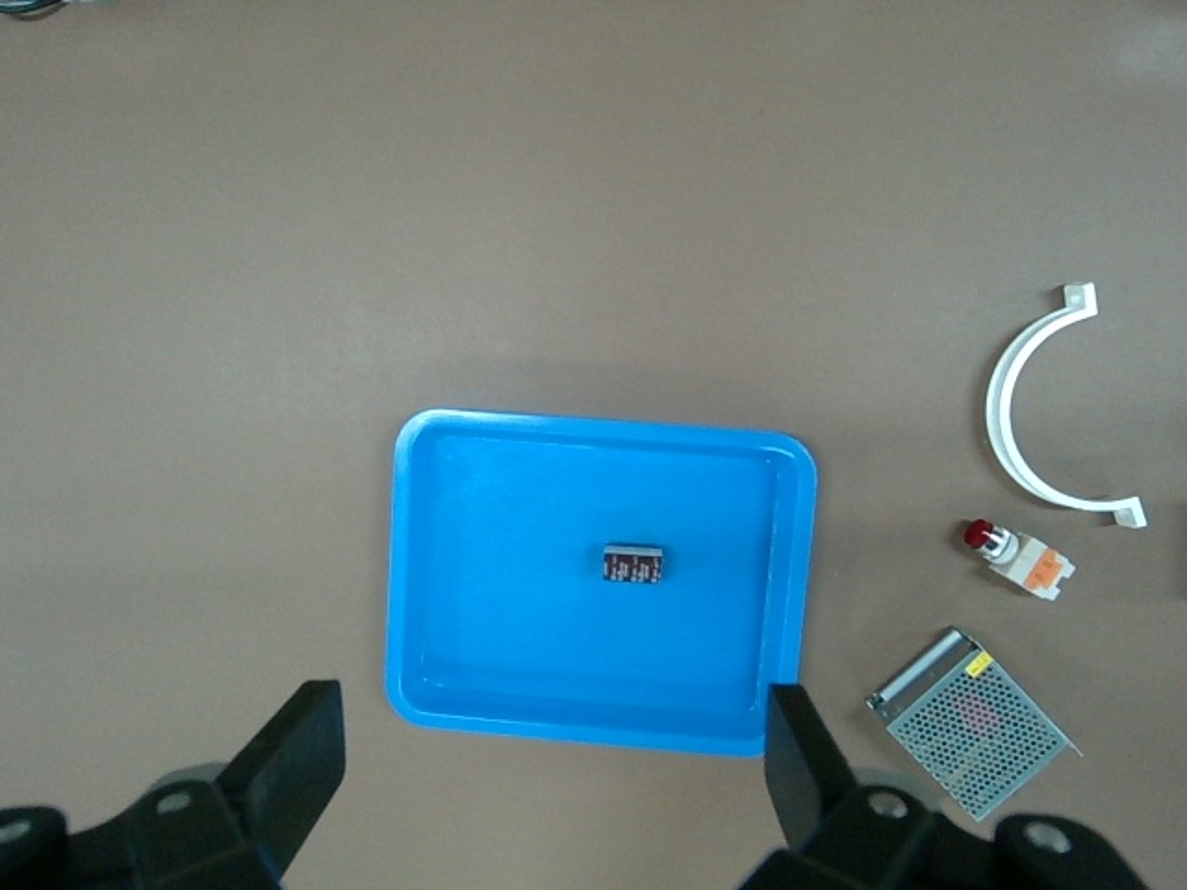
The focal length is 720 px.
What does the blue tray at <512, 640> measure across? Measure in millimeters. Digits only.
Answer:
327
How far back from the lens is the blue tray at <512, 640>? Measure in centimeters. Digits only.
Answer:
60.5
